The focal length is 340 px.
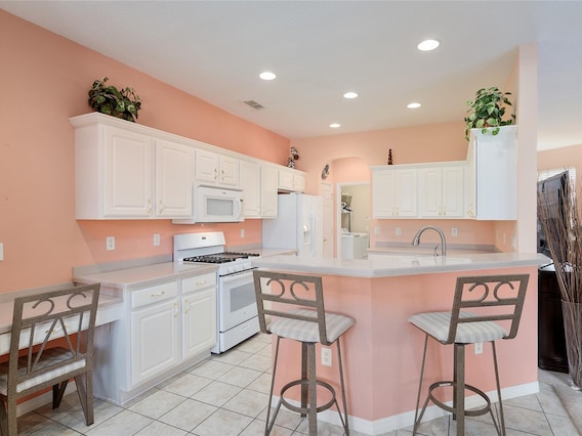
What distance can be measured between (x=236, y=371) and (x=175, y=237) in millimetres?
1483

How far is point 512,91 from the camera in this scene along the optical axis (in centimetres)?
296

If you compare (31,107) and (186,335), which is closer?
(31,107)

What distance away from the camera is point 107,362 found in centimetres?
262

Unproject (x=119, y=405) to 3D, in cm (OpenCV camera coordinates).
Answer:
(-123, 135, 253)

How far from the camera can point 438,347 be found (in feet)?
7.44

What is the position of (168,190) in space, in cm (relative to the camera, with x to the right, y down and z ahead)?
(-112, -25, 322)

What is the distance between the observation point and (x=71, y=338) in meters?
2.64

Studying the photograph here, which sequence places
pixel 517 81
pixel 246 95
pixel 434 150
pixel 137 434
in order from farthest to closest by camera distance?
pixel 434 150 → pixel 246 95 → pixel 517 81 → pixel 137 434

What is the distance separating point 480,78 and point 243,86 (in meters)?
2.35

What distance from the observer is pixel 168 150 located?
10.5 ft

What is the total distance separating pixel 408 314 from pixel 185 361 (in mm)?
1993

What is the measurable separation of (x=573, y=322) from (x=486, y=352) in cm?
81

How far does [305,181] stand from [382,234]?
61.4 inches

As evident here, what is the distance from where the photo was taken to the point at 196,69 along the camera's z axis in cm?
321

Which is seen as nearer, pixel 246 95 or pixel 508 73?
pixel 508 73

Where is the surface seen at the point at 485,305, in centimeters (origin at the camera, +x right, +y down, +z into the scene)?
(100, 45, 173)

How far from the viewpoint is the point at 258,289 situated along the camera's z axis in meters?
1.95

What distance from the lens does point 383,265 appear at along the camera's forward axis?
2081 mm

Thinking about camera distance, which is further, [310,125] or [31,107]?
[310,125]

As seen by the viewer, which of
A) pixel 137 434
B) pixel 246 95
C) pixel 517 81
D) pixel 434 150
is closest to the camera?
pixel 137 434

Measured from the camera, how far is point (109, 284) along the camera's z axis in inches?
102

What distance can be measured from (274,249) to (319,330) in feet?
10.6
